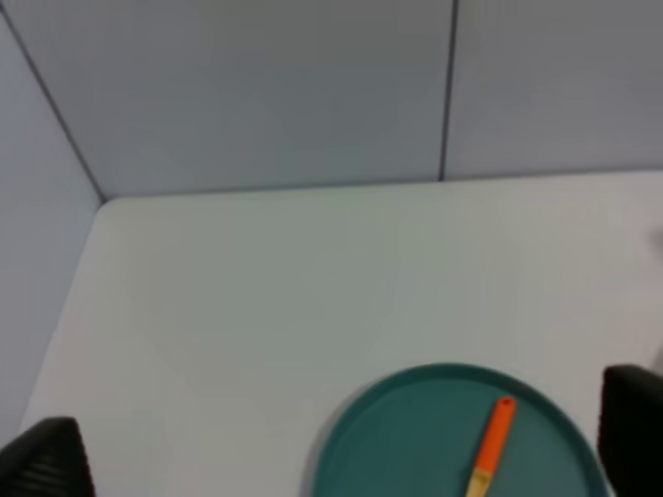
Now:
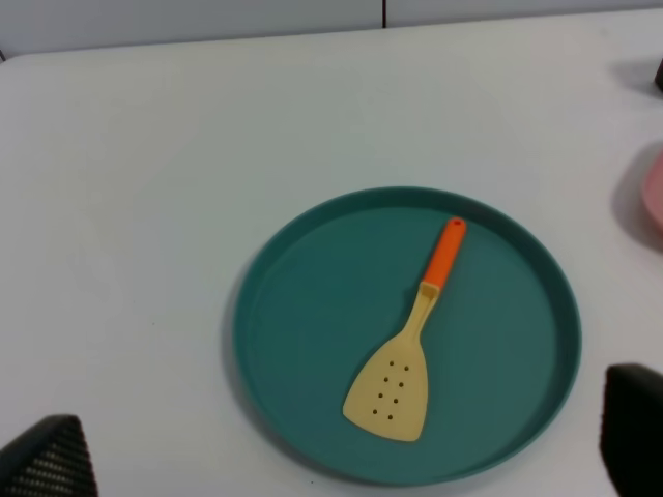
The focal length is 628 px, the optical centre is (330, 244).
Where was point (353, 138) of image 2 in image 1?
[412, 297]
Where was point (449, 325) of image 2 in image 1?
out of view
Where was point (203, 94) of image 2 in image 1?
[278, 243]
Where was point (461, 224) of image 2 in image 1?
[510, 403]
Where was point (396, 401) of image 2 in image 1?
out of view
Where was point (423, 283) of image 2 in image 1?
[476, 469]
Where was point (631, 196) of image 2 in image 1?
out of view
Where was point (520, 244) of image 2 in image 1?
[563, 430]
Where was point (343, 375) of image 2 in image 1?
out of view
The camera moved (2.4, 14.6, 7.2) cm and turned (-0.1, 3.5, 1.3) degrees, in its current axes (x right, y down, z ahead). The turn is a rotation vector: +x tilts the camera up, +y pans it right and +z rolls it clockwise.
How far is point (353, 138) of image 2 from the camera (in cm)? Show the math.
Same point in image 1: (412, 297)
Lens distortion: small
Without the rotation = (412, 297) rotated by (0.1, -3.5, -1.3) degrees = (374, 294)
Disparity in y = 294 - 138 = 156 px
Pixels from centre = 294 - 244 = 50 px
Depth = (focal length * move down - pixels from centre * move ahead) / disparity = (628 * 14.6 - 50 * 7.2) / 156 = (9168.8 - 360) / 156 = 8808.8 / 156 = 56.5 cm
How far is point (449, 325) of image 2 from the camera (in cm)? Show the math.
Same point in image 1: out of view, so can't triangulate
Depth ~ 42.4 cm
